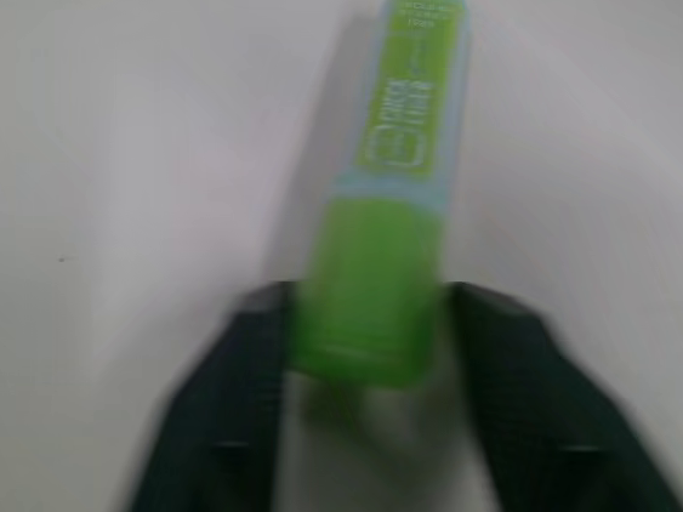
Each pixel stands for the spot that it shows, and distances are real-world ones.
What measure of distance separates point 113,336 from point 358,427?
0.176 feet

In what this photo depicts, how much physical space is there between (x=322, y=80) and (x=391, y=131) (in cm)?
4.5

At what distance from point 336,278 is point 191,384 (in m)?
0.032

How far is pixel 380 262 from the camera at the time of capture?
0.295 ft

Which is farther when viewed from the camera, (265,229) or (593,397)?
(265,229)

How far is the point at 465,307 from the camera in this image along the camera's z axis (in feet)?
0.273

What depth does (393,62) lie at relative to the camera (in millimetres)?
114

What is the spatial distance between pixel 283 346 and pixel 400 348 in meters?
0.022

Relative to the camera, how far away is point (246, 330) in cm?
7.2

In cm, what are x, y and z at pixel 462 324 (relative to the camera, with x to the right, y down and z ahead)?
(2.1, 1.2, 8.3)

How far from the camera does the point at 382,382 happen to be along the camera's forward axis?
0.083 metres

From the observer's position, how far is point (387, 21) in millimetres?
120

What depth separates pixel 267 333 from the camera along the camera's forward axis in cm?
7.2

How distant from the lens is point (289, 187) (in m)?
0.121

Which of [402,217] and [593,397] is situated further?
[402,217]

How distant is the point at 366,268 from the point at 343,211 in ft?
0.043

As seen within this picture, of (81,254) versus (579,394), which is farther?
(81,254)

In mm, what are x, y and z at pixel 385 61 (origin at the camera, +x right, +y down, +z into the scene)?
(10, -46, 114)

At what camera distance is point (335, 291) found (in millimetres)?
87

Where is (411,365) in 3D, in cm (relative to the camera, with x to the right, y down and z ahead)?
(1.2, 1.9, 8.4)

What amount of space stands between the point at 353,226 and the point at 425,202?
0.016 m
